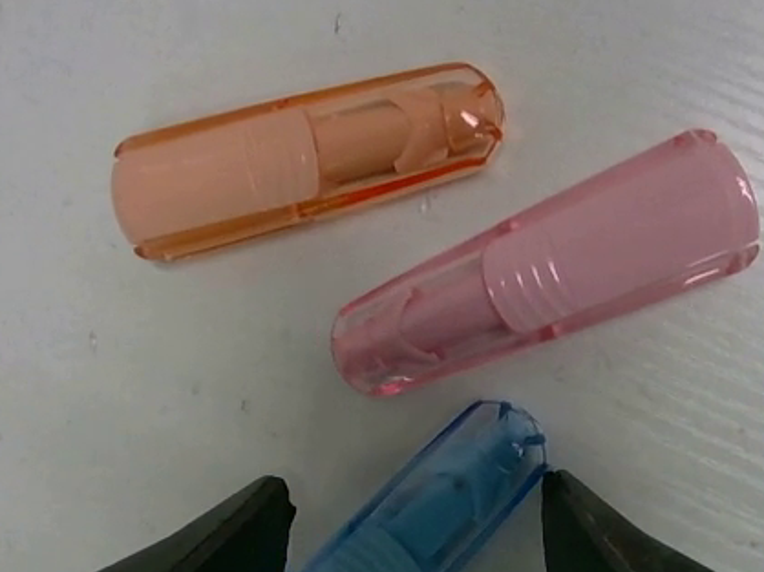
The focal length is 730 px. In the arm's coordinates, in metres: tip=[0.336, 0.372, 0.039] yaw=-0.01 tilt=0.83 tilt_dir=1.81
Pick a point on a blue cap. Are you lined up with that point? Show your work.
Blue cap: pixel (410, 556)
Spot straight below the gripper: (415, 489)
Error right in the image: about -0.001 m
Error up in the image: about -0.014 m
Image right, in the arm's axes = (cos(yaw), sin(yaw)) = (cos(-0.01), sin(-0.01)) = (1.000, -0.010)
Image up, in the arm's axes = (-sin(yaw), cos(yaw)) = (0.010, 1.000)
Move = error right * image right + error up * image up = -0.001 * (1.000, -0.010) + (-0.014) * (0.010, 1.000) = (-0.001, -0.014) m
Goal = tip + move = (0.336, 0.372) + (-0.001, -0.014) = (0.335, 0.358) m
Distance to move = sqrt((-0.001)^2 + (-0.014)^2) = 0.014 m
Lined up (within 0.02 m)? 0.014 < 0.02, so yes
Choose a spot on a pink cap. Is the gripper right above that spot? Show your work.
Pink cap: pixel (547, 287)
Spot straight below the gripper: (415, 489)
Error right in the image: about 0.029 m
Error up in the image: about 0.039 m
Image right, in the arm's axes = (cos(yaw), sin(yaw)) = (cos(-0.01), sin(-0.01)) = (1.000, -0.010)
Image up, in the arm's axes = (-sin(yaw), cos(yaw)) = (0.010, 1.000)
Move = error right * image right + error up * image up = 0.029 * (1.000, -0.010) + 0.039 * (0.010, 1.000) = (0.029, 0.039) m
Goal = tip + move = (0.336, 0.372) + (0.029, 0.039) = (0.365, 0.411) m
Distance to move = sqrt(0.029^2 + 0.039^2) = 0.049 m
Lined up (within 0.02 m)? 0.049 >= 0.02, so no
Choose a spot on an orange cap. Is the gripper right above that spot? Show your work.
Orange cap: pixel (309, 159)
Spot straight below the gripper: (415, 489)
Error right in the image: about -0.018 m
Error up in the image: about 0.066 m
Image right, in the arm's axes = (cos(yaw), sin(yaw)) = (cos(-0.01), sin(-0.01)) = (1.000, -0.010)
Image up, in the arm's axes = (-sin(yaw), cos(yaw)) = (0.010, 1.000)
Move = error right * image right + error up * image up = -0.018 * (1.000, -0.010) + 0.066 * (0.010, 1.000) = (-0.017, 0.066) m
Goal = tip + move = (0.336, 0.372) + (-0.017, 0.066) = (0.319, 0.438) m
Distance to move = sqrt((-0.017)^2 + 0.066^2) = 0.068 m
Lined up (within 0.02 m)? 0.068 >= 0.02, so no
